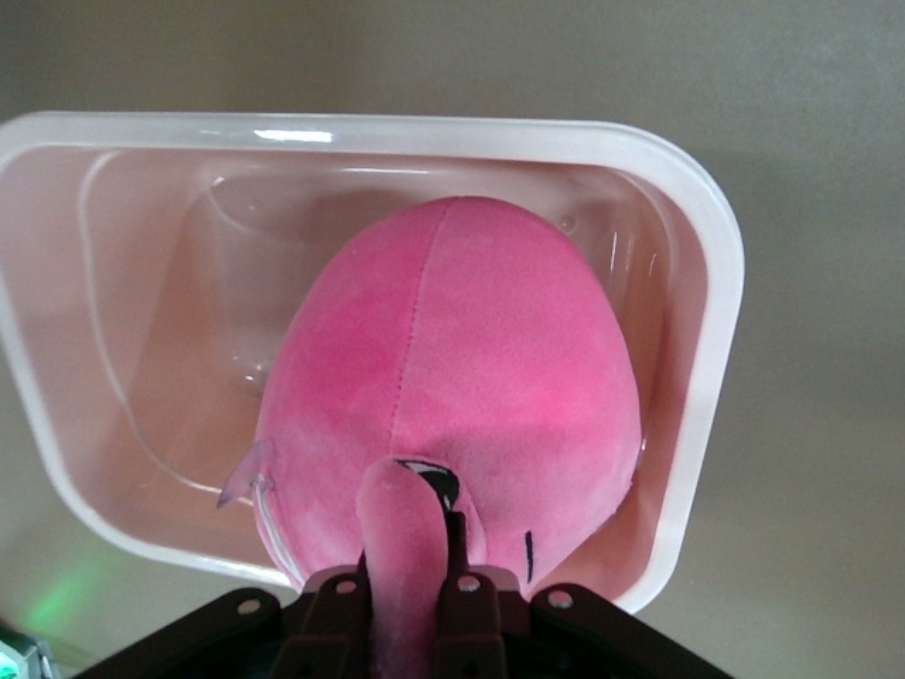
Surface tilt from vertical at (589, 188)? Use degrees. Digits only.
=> 84
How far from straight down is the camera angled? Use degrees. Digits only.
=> 26
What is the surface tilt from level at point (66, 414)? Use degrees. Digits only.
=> 88
